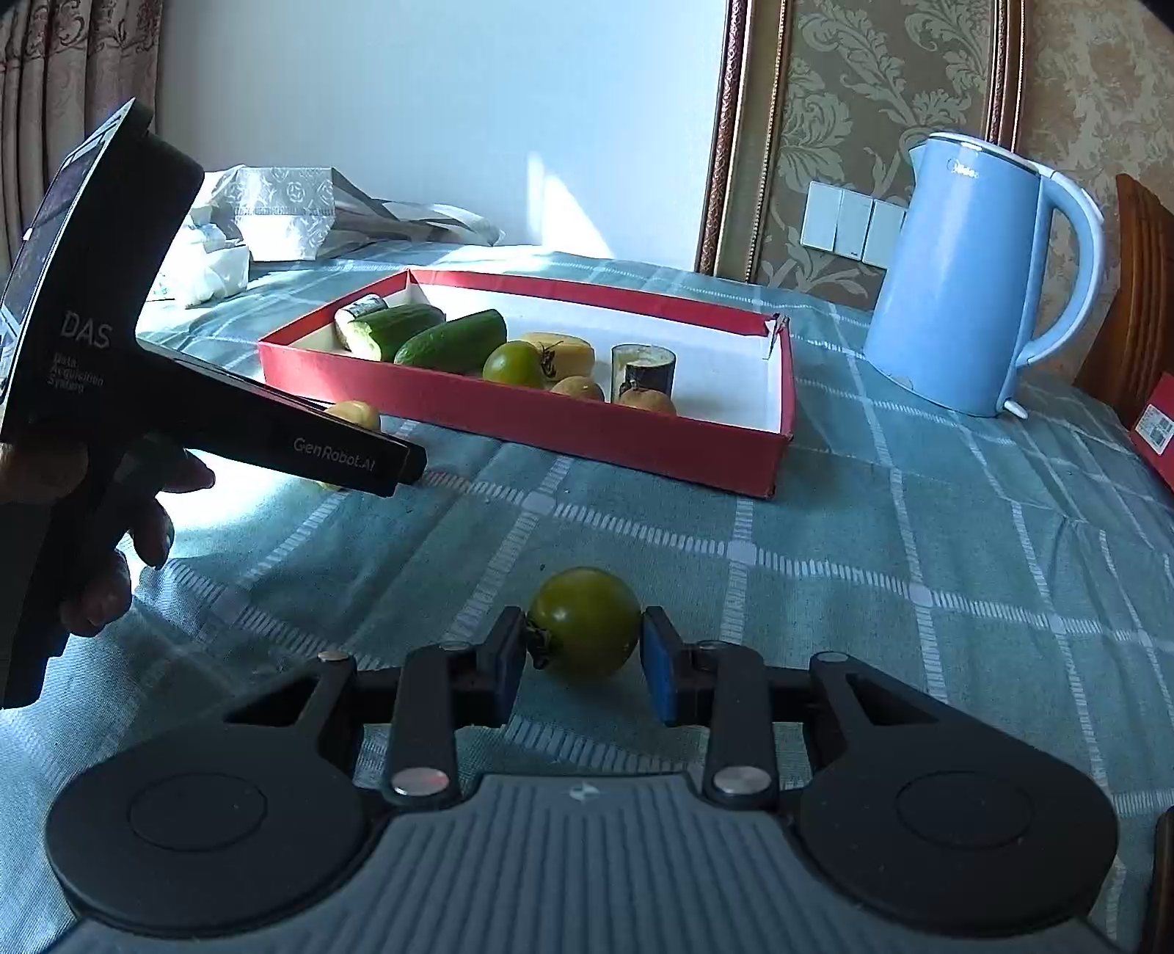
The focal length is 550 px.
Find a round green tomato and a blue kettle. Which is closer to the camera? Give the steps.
Round green tomato: pixel (588, 614), depth ≈ 13.2 cm
Blue kettle: pixel (952, 326), depth ≈ 36.1 cm
Comparison: 13.2 < 36.1
Closer to the camera: round green tomato
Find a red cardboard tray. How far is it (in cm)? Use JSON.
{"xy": [727, 439], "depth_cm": 23.9}
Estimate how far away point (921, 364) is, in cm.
38.8
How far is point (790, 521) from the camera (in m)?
0.245
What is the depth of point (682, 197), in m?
0.695
